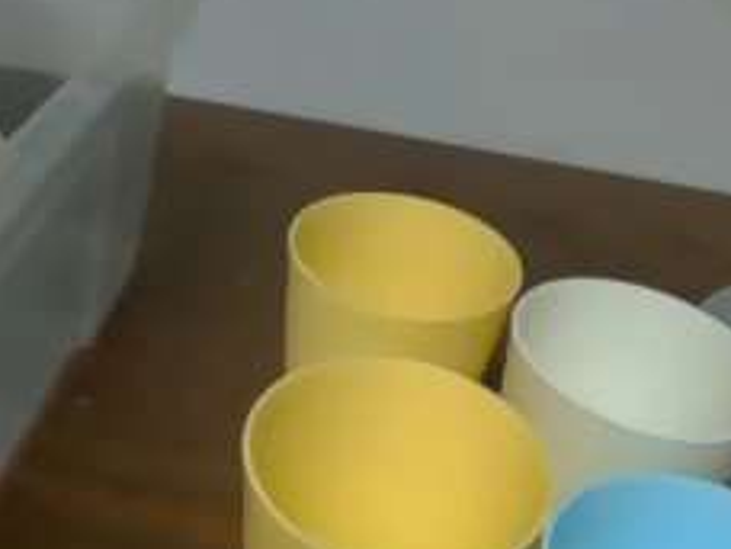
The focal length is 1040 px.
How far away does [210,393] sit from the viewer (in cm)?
38.9

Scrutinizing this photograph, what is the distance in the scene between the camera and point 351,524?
29.3 cm

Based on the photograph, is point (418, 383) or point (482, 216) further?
point (482, 216)

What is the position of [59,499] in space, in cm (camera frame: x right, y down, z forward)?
(-9.9, 7.2, 33.1)

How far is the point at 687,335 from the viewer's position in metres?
0.34

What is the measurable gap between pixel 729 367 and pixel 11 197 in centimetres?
21.9

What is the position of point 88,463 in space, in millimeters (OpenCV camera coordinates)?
(-94, 64, 346)

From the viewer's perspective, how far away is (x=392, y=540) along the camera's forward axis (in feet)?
0.96

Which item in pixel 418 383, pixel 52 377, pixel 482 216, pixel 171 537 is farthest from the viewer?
pixel 482 216

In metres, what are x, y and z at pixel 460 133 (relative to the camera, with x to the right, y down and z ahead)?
(0.055, -0.083, 0.618)

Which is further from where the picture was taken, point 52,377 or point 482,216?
point 482,216

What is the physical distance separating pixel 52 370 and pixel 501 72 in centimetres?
33.3

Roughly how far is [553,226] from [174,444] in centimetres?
26.6

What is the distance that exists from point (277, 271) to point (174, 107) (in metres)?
0.18

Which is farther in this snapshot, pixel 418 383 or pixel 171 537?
pixel 171 537

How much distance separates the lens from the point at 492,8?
0.58m

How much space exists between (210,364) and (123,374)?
0.112ft

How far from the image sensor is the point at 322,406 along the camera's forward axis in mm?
274

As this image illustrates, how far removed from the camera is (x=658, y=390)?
0.35 m

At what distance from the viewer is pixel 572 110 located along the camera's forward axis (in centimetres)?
60.6

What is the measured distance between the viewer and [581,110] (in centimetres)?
60.6

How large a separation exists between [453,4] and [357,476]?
36.1cm

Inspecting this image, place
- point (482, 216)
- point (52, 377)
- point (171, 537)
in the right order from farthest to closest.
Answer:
point (482, 216) → point (52, 377) → point (171, 537)
